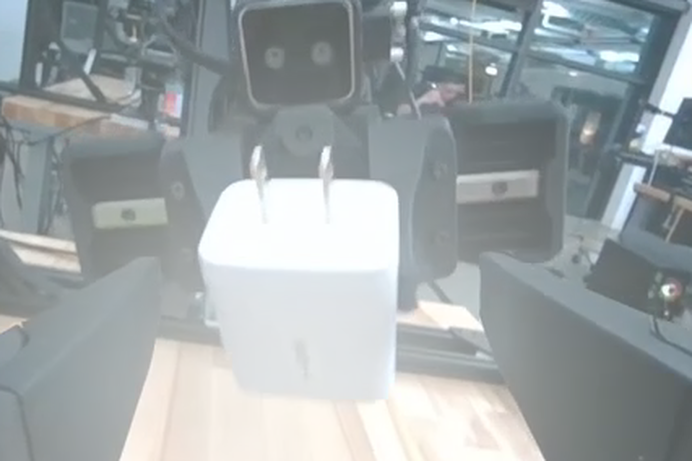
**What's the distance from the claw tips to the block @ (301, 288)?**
1.1 cm in a straight line.

